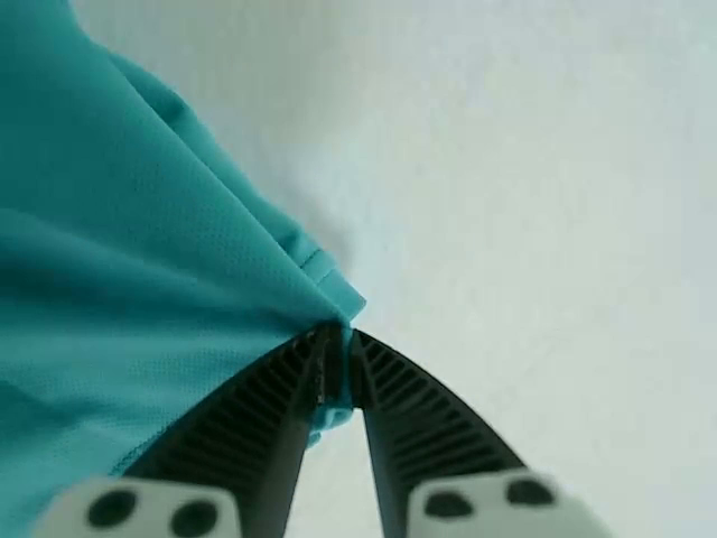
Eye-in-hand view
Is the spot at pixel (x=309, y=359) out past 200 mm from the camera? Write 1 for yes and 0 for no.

0

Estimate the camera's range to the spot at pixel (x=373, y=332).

Roughly 205 mm

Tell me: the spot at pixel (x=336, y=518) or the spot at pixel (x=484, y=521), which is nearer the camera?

The spot at pixel (x=484, y=521)

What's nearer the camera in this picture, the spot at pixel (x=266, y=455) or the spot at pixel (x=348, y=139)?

The spot at pixel (x=266, y=455)

